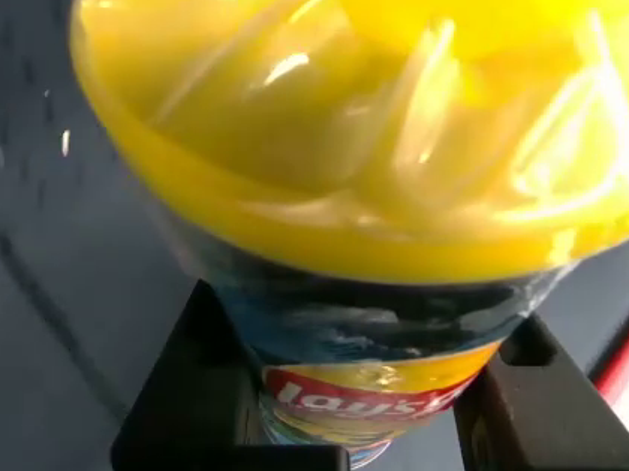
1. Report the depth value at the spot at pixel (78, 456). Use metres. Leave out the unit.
0.229
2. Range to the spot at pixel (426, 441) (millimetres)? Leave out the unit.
243
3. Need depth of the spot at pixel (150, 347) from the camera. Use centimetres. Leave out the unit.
25.9
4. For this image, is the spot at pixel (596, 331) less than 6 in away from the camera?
no
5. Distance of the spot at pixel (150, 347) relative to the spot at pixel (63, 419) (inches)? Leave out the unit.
2.0
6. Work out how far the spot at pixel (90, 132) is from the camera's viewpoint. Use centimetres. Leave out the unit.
29.8
